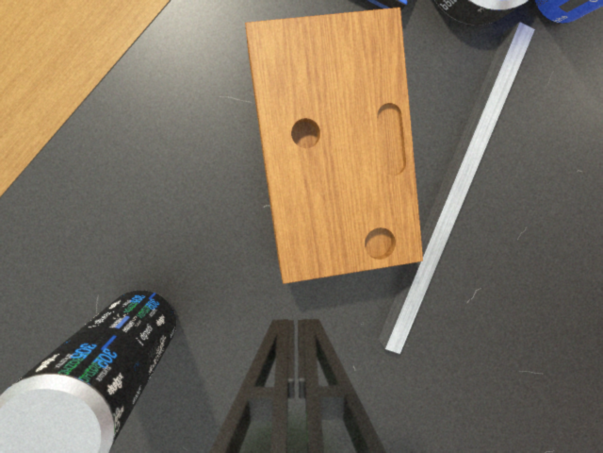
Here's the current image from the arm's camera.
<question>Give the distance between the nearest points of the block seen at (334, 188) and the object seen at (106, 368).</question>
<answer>89 millimetres</answer>
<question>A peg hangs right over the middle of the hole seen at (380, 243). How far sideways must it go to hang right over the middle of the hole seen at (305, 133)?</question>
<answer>87 millimetres</answer>
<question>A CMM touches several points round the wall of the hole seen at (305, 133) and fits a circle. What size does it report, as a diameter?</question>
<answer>19 millimetres</answer>
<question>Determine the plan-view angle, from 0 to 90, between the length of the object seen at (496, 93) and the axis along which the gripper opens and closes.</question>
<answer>69°</answer>
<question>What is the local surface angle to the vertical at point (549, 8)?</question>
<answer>0°</answer>
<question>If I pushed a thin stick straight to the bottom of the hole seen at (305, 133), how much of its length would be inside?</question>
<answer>14 millimetres</answer>
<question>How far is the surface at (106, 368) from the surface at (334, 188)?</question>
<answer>161 millimetres</answer>
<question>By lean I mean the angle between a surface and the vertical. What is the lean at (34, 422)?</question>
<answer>90°</answer>
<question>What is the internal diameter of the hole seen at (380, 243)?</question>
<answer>22 millimetres</answer>
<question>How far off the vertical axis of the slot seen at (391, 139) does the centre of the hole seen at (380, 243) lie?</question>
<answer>68 millimetres</answer>
